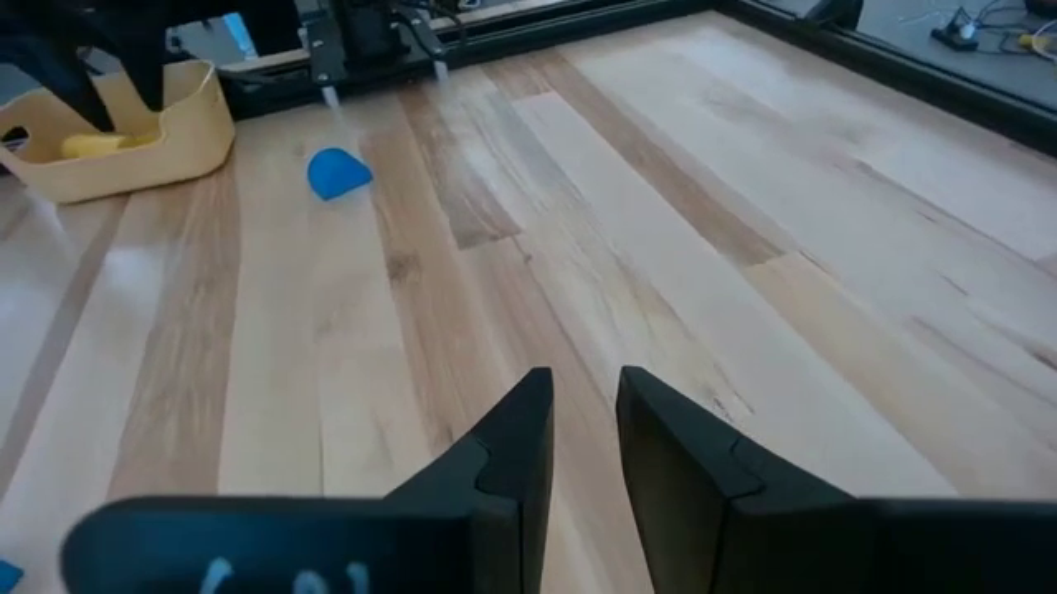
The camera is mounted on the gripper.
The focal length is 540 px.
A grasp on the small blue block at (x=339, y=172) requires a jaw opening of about 3.8 cm.
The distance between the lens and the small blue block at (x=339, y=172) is 37.9 cm.
